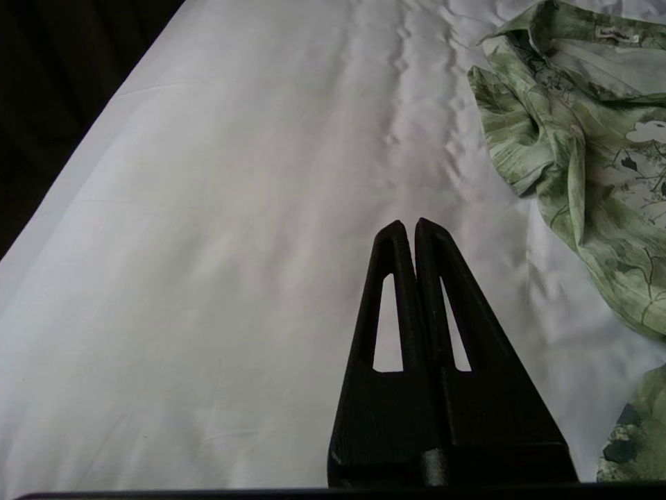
Prompt: What's the straight distance from the spot at x=329, y=135 over to the shirt @ x=655, y=173?
Response: 31.6 centimeters

Prompt: depth of the shirt @ x=655, y=173
Response: 40.8 centimeters

Prompt: Let me know the depth of the spot at x=329, y=135.
Response: 43.7 centimeters

Prompt: camera distance: the spot at x=89, y=205 less than the spot at x=468, y=155?
Response: yes

